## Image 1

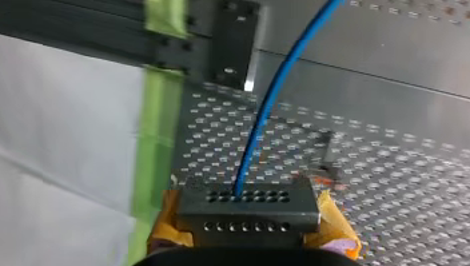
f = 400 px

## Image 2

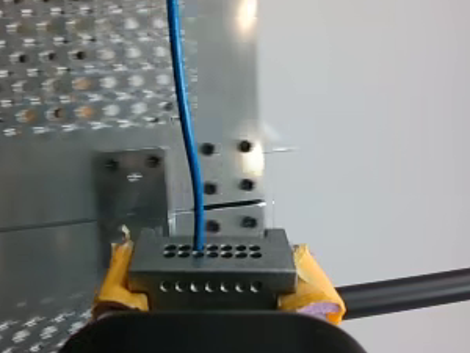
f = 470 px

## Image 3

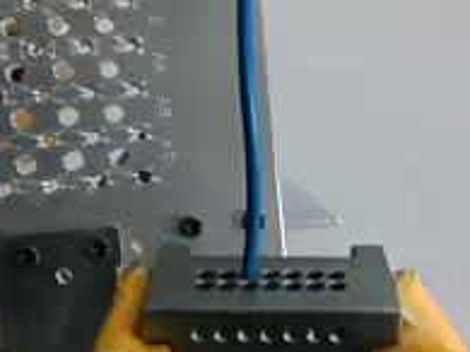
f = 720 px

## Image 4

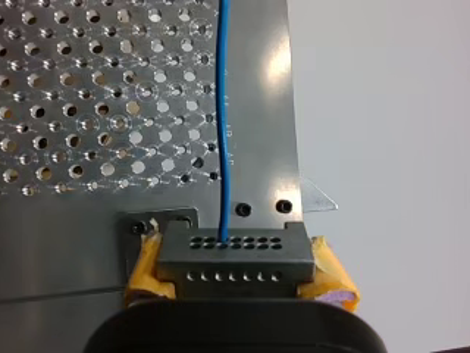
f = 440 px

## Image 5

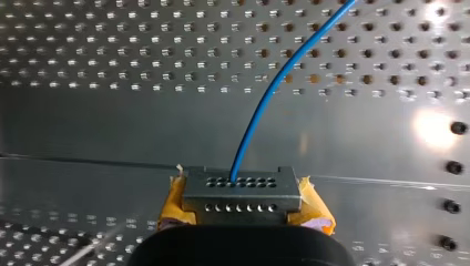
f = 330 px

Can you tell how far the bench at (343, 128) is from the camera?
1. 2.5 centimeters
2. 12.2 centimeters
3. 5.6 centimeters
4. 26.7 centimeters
4
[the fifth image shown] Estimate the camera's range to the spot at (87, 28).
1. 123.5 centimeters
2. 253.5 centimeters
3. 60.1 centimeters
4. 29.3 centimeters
4
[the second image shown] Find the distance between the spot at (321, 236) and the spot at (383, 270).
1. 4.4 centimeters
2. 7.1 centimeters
2
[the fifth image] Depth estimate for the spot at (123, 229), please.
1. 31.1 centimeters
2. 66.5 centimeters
1
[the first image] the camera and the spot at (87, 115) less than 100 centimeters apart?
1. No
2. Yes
2
